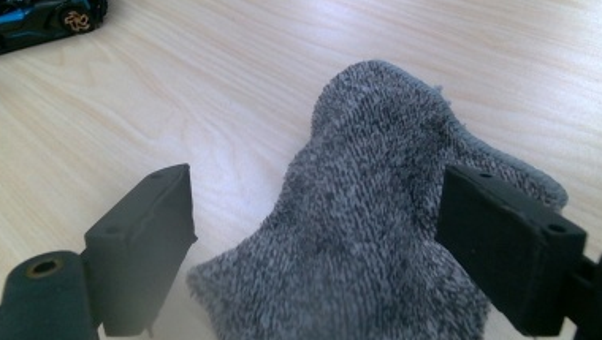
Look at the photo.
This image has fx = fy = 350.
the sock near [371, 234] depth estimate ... 12.2cm
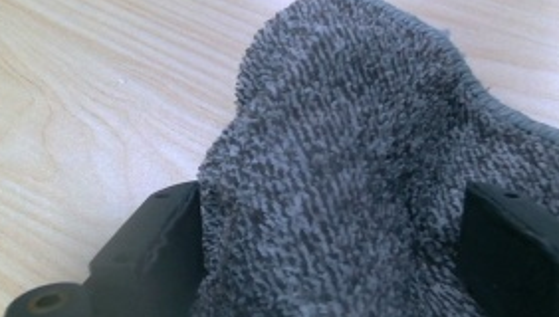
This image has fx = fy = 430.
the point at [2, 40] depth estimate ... 19.8cm
